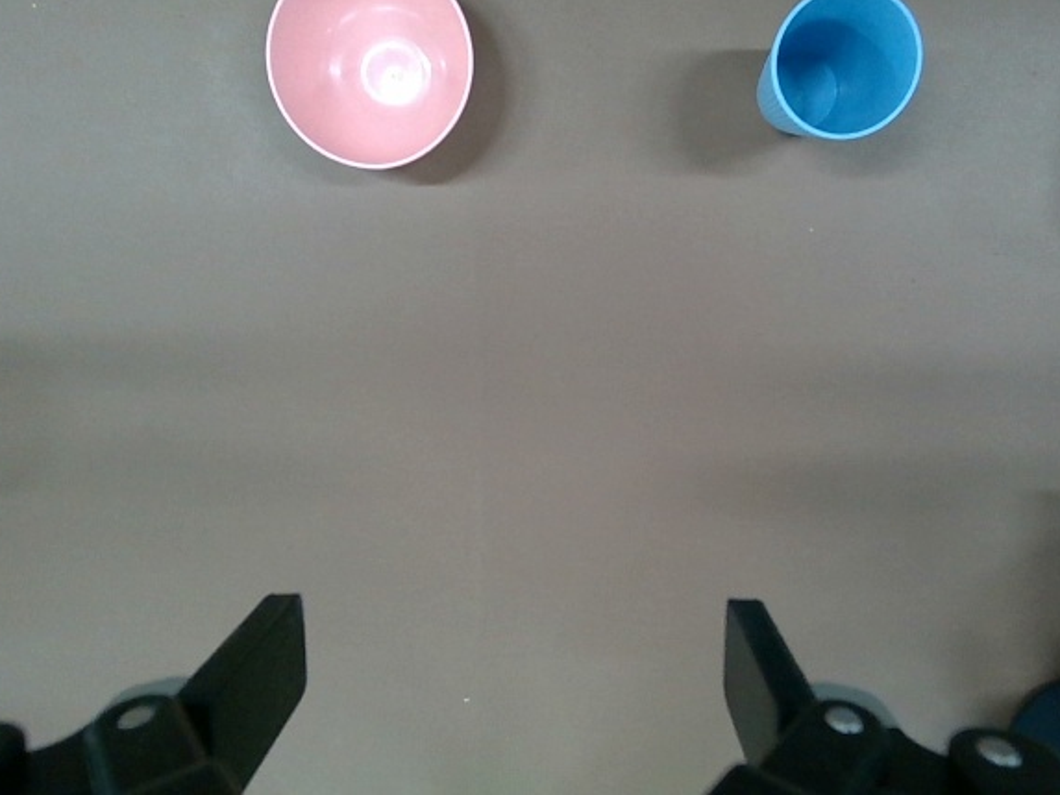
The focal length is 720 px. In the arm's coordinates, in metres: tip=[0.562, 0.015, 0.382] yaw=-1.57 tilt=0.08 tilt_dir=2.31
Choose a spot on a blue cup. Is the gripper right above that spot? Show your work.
Blue cup: at (842, 73)
Where the gripper would land: (580, 346)
Gap right in the picture ≈ 0.178 m
Gap up in the picture ≈ 0.190 m
Picture right, in the arm's axes = (cos(yaw), sin(yaw)) = (cos(-1.57), sin(-1.57)) = (0.001, -1.000)
Picture up, in the arm's axes = (-sin(yaw), cos(yaw)) = (1.000, 0.001)
Move = gap right × picture right + gap up × picture up = 0.178 × (0.001, -1.000) + 0.190 × (1.000, 0.001) = (0.190, -0.178) m
Goal = tip + move = (0.562, 0.015) + (0.190, -0.178) = (0.752, -0.163) m
Length of the move = √(0.190² + (-0.178)²) = 0.260 m
Lined up (within 0.02 m)? 0.260 ≥ 0.02, so no
